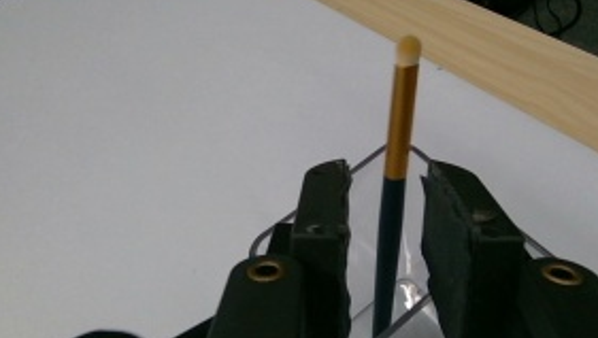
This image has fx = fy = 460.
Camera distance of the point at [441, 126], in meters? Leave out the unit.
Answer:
0.28
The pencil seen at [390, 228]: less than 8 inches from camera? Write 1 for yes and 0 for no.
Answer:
1
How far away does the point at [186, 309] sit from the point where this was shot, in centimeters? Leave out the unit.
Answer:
24
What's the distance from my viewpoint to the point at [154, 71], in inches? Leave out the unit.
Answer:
15
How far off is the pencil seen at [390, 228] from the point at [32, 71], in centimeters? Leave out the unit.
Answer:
37
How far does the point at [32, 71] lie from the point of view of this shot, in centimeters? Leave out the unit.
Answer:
40
